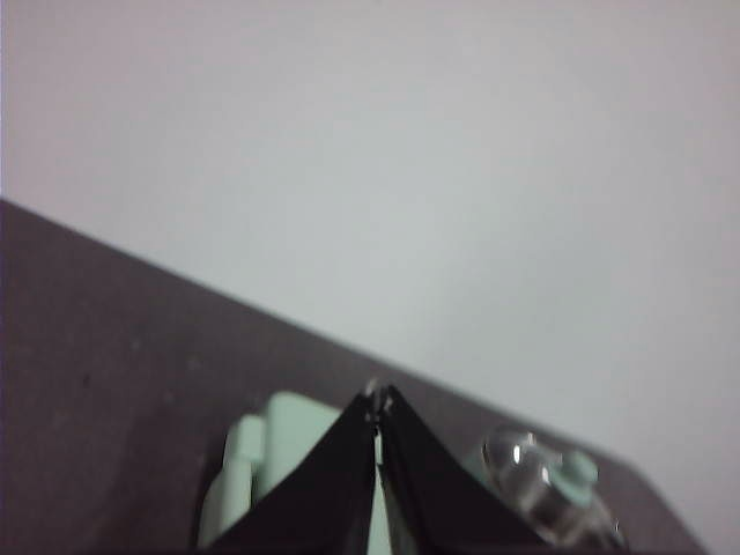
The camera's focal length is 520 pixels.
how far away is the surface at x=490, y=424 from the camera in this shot 88.6 cm
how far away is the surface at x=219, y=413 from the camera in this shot 54.5 cm
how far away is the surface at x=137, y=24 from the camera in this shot 59.8 cm
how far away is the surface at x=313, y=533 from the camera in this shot 6.9 cm
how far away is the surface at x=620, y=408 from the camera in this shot 105.5 cm
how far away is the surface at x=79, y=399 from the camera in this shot 46.2 cm
